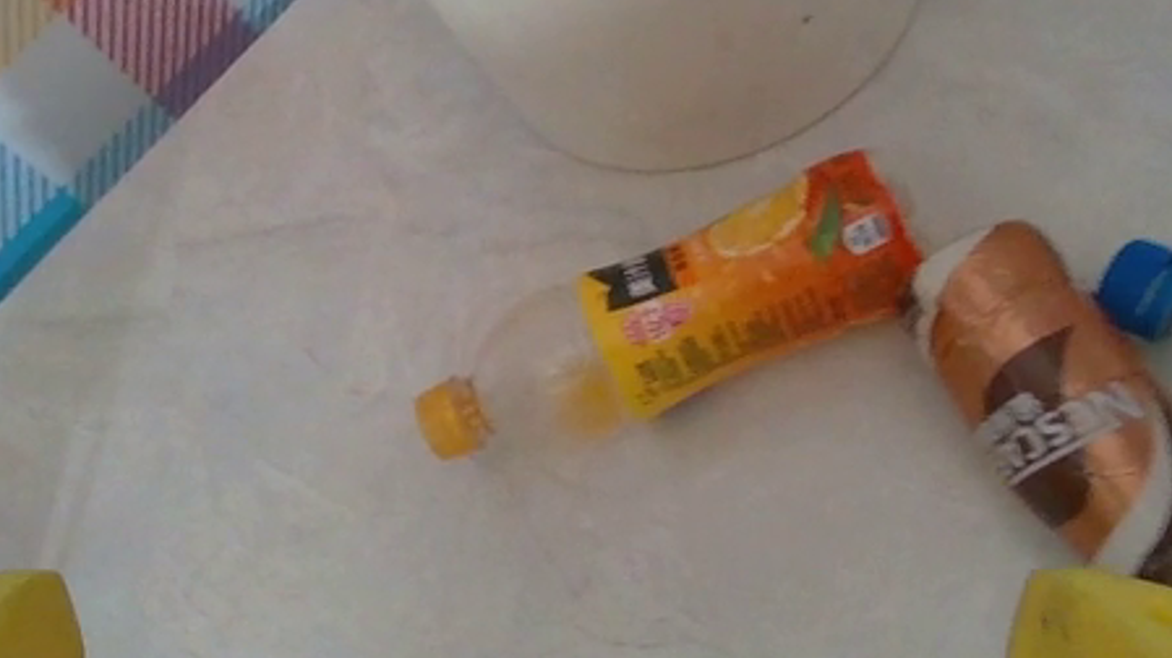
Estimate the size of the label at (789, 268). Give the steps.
Actual size ≈ 11.6 cm
Opposite edges: (601, 353), (901, 219)
Size in the image = √((901 − 601)² + (353 − 219)²) = 329 px
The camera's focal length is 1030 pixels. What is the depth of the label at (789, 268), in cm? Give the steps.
Depth = focal length × actual size ÷ size in the image = 1030 × 11.6 ÷ 329 = 36.3 cm
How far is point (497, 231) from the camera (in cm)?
50.7
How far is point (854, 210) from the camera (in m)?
0.363
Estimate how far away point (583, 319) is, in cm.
38.6
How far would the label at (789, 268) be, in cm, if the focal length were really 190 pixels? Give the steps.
Depth = focal length × actual size ÷ size in the image = 190 × 11.6 ÷ 329 = 6.7 cm
